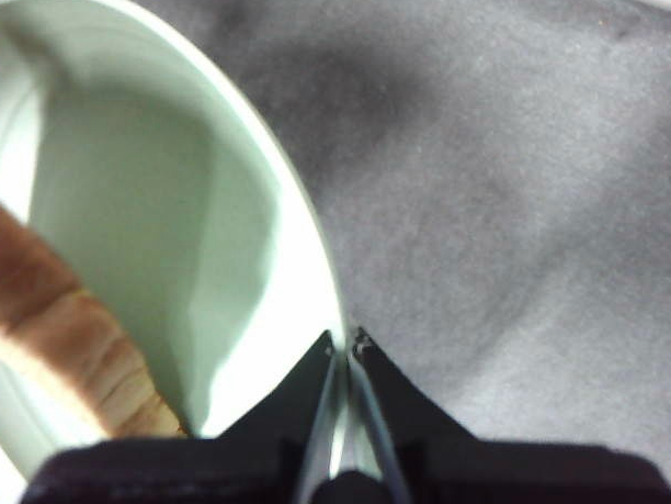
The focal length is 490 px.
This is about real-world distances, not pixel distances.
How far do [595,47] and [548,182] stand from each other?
0.056m

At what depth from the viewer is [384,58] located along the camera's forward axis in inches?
8.78

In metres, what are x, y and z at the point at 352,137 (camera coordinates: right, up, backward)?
(0.008, 0.053, -0.229)

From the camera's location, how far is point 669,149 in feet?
0.627

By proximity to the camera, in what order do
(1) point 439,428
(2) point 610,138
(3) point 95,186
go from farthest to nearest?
1. (2) point 610,138
2. (3) point 95,186
3. (1) point 439,428

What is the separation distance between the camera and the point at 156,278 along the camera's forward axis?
177 millimetres

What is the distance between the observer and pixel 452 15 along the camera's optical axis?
21.4cm

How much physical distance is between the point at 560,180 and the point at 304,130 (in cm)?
11.6

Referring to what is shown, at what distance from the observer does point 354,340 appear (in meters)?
0.122

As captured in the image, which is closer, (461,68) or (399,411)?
(399,411)

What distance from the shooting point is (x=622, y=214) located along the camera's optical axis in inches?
7.77

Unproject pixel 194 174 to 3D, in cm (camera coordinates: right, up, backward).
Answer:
(-4.6, 2.5, -16.2)

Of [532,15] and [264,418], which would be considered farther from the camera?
[532,15]

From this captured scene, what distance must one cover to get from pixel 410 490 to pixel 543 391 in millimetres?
164

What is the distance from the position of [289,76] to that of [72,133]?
103 mm

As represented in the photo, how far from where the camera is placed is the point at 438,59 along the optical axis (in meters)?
0.216

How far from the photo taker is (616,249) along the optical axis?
0.198 metres

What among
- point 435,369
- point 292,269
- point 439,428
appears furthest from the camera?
point 435,369

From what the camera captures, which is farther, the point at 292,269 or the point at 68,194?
the point at 68,194

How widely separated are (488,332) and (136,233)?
5.82 inches

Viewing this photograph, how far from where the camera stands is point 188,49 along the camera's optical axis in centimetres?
12.0

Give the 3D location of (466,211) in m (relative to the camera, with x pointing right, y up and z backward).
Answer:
(0.057, 0.018, -0.215)
